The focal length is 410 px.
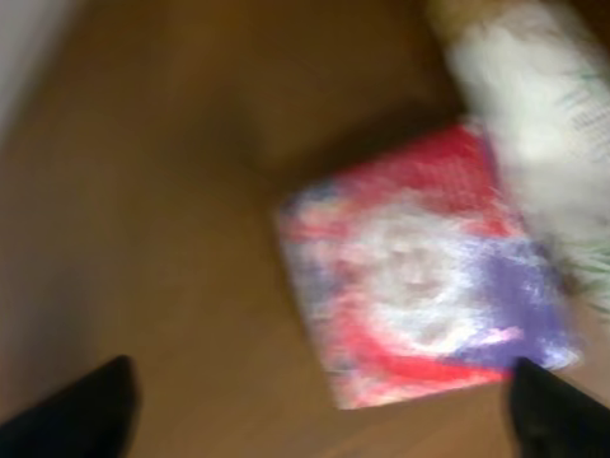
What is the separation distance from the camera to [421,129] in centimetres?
26.1

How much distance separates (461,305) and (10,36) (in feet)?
1.311

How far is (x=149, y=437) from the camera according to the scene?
1.176 feet

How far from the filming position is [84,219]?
14.40 inches

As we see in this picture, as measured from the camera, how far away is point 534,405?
80 mm

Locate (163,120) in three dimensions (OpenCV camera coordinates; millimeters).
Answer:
(-112, -86, 329)

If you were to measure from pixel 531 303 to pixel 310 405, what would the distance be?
0.177m

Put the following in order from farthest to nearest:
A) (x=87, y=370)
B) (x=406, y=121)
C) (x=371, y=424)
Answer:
(x=87, y=370) > (x=371, y=424) > (x=406, y=121)

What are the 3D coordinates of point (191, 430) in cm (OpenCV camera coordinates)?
(-9.4, 16.6, 34.2)

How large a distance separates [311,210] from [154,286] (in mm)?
178

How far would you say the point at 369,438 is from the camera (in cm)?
28.9

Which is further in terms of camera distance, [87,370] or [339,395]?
[87,370]

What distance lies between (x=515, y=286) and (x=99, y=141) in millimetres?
333

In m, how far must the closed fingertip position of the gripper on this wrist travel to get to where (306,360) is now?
0.215

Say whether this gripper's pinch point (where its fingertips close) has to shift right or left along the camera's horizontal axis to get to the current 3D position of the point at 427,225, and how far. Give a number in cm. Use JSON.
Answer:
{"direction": "right", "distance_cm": 5.9}

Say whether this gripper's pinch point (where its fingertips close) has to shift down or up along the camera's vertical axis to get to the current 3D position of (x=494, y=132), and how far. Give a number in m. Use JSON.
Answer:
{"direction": "up", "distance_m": 0.084}

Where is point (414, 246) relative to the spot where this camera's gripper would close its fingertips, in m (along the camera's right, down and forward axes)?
(0.054, -0.026, 0.114)

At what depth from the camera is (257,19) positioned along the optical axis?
295 mm

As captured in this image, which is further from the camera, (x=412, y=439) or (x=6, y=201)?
(x=6, y=201)

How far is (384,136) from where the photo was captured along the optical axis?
27.0 cm

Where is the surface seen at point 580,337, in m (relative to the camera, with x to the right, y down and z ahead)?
(0.162, 0.064, 0.237)

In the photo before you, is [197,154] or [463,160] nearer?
[463,160]

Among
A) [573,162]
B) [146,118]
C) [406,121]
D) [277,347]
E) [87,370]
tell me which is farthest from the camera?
[87,370]

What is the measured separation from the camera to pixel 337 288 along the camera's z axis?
0.232 meters

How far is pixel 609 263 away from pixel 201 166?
270 millimetres

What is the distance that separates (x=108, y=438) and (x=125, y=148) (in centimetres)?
30.2

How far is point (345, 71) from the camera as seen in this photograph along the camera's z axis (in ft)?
0.904
